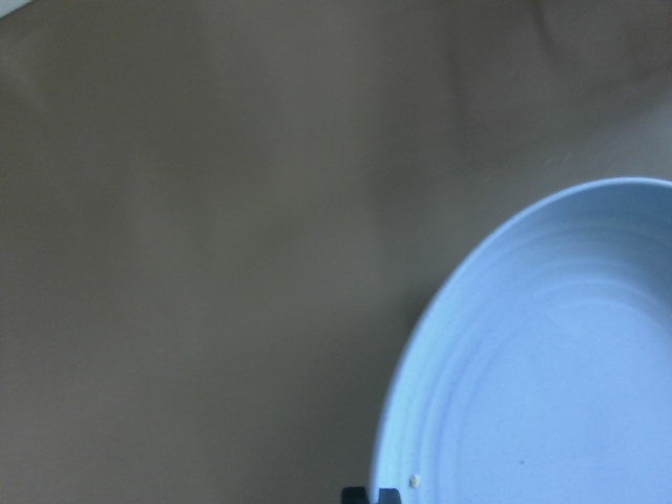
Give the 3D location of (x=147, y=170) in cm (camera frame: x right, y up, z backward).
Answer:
(-8.3, 3.7, -21.4)

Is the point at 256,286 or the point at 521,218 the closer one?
the point at 521,218

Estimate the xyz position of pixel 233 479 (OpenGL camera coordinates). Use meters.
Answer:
(-0.043, -0.094, -0.205)

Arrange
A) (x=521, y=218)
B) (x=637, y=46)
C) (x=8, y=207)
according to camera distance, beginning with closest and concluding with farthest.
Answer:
(x=521, y=218) < (x=8, y=207) < (x=637, y=46)

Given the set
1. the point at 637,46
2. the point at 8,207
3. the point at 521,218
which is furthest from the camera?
the point at 637,46

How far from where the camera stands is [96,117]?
8.42 inches

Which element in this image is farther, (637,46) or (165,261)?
(637,46)

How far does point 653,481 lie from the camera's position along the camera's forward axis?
20.3 centimetres

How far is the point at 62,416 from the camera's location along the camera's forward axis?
8.02 inches

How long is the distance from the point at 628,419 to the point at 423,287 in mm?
100

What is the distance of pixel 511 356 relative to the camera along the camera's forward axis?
19.0 centimetres

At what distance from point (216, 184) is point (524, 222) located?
129 mm

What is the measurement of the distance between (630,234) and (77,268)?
0.231m

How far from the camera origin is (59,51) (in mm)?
215

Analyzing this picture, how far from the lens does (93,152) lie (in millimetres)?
213

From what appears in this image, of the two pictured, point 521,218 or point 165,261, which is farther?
point 165,261

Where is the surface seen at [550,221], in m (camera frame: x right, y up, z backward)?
(0.083, 0.013, -0.190)

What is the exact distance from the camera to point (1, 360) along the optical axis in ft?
0.669

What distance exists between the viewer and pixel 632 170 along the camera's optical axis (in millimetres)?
228

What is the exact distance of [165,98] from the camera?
0.710 ft

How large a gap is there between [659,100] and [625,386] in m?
0.136

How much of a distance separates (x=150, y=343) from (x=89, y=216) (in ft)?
0.200

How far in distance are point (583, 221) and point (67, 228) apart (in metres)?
0.213
